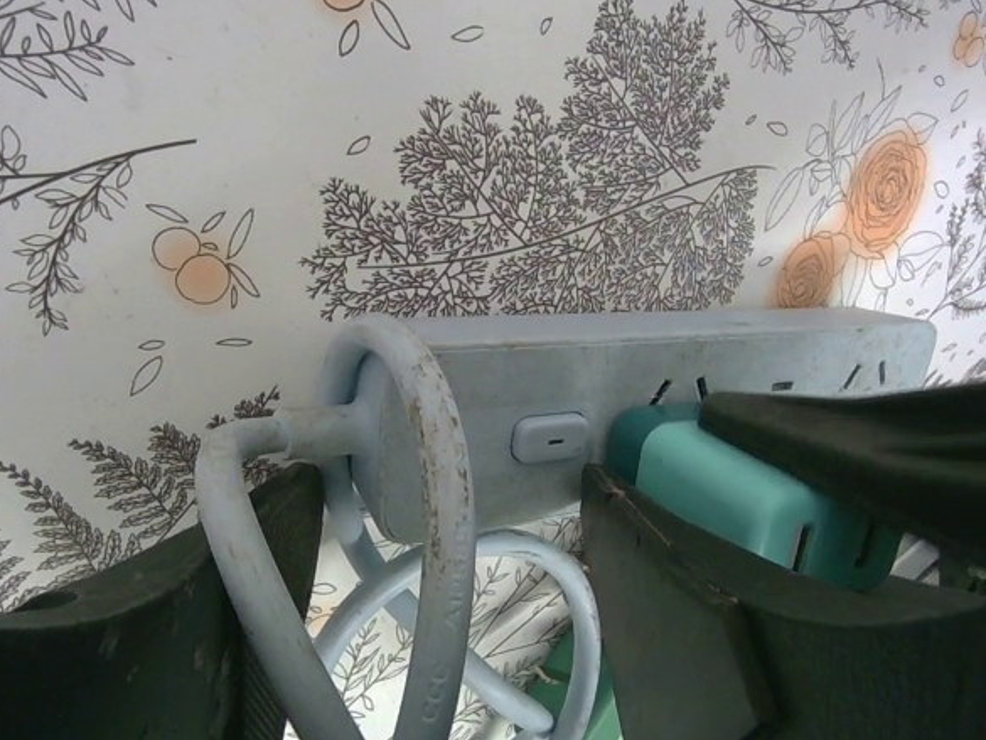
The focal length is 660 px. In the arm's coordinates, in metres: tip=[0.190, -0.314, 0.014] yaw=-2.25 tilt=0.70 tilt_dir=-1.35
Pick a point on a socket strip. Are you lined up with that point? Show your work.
Socket strip: at (511, 370)
Where the gripper would land, going straight down: (445, 475)
Offset right in the picture ~ 0.007 m
Offset up in the picture ~ 0.028 m
Picture right, in the arm's axes = (cos(yaw), sin(yaw)) = (cos(-2.25), sin(-2.25)) = (-0.628, -0.778)
Picture up, in the arm's axes = (-sin(yaw), cos(yaw)) = (0.778, -0.628)
Move = offset right * picture right + offset up * picture up = 0.007 * (-0.628, -0.778) + 0.028 * (0.778, -0.628) = (0.017, -0.023) m
Goal = tip + move = (0.190, -0.314) + (0.017, -0.023) = (0.207, -0.337) m
Length of the move = sqrt(0.017**2 + (-0.023)**2) = 0.029 m
Lined up (within 0.02 m)? 0.029 >= 0.02, so no
